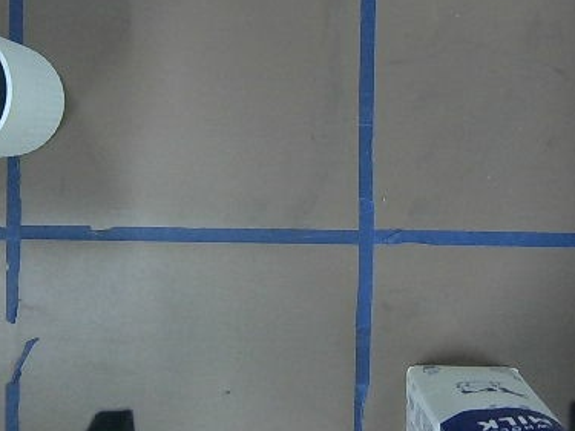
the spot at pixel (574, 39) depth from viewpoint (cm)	46.9
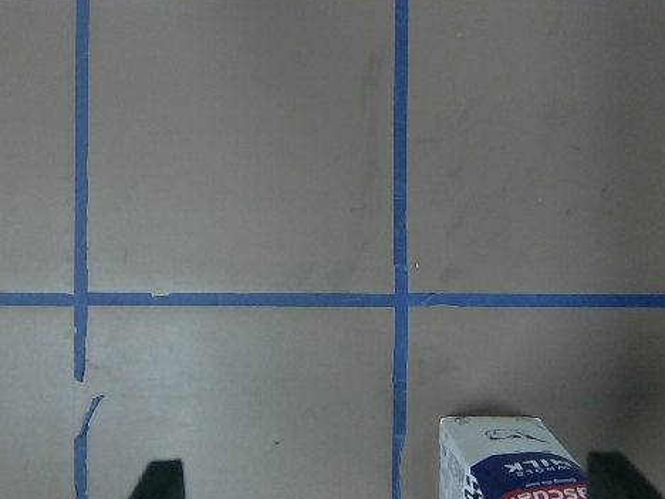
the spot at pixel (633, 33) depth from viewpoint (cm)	48.1
